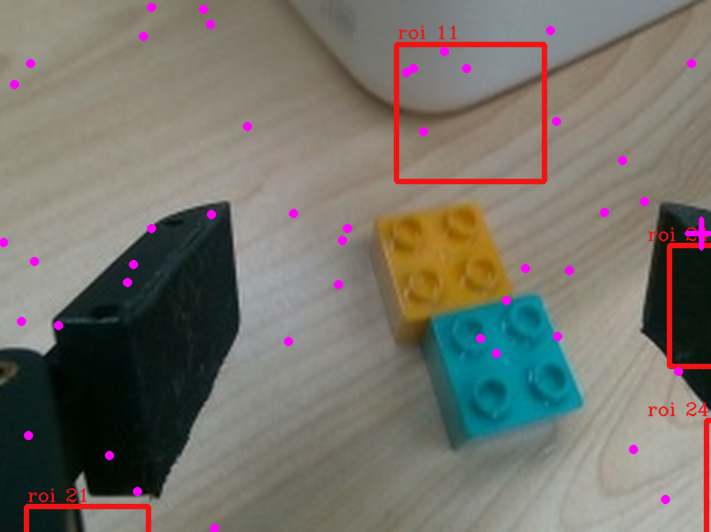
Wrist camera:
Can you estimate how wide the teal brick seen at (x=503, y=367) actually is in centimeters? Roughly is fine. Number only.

3

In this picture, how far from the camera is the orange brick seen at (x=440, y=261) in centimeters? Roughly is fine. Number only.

16

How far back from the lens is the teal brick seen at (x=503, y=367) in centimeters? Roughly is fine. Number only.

15

